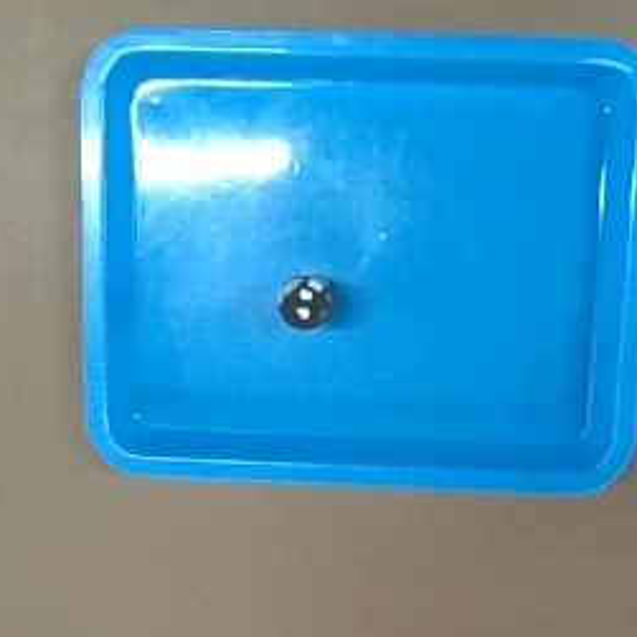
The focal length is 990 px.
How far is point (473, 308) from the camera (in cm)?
60.8
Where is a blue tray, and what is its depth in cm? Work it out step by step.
Location: (458, 181)
Edge pixels: (358, 482), (373, 33)
Apparent size = √((373 - 358)² + (482 - 33)²) = 449 px
True size ≈ 26.2 cm
Distance from the camera = focal length × true size / apparent size = 990 × 26.2 / 449 = 57.8 cm
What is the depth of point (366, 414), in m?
0.622
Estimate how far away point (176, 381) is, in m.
0.622
